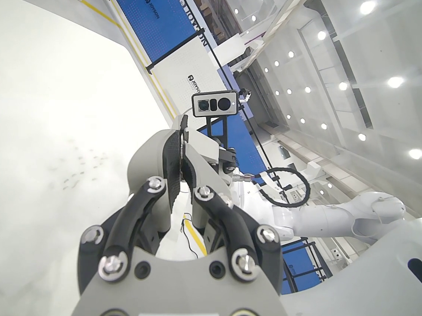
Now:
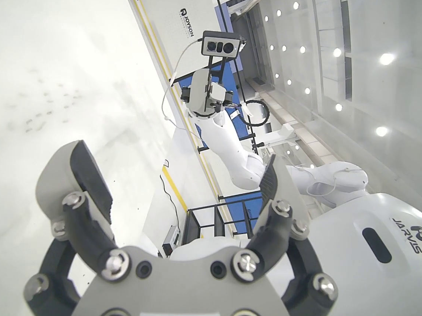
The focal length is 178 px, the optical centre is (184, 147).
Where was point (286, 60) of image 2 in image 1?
[294, 101]
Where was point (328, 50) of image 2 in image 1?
[334, 86]
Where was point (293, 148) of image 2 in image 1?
[326, 187]
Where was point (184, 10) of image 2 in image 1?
[191, 76]
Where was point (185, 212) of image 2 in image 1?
hidden
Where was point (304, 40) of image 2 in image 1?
[307, 81]
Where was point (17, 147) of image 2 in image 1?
[55, 202]
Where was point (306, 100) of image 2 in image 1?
[325, 136]
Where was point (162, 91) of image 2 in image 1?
hidden
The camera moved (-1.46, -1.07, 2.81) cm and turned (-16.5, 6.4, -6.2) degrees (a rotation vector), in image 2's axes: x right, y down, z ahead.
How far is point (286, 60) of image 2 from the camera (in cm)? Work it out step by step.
Match in image 1: (294, 101)
Lens distortion: small
Without the rotation = (294, 101) rotated by (16.5, -6.4, 6.2) degrees = (286, 58)
Shift in y = 58 − 60 = -2 px, too small to triangulate
Depth ≈ 581.6 cm
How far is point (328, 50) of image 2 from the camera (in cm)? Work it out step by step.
Match in image 1: (334, 86)
Lens distortion: too large to triangulate
Depth ≈ 419.8 cm
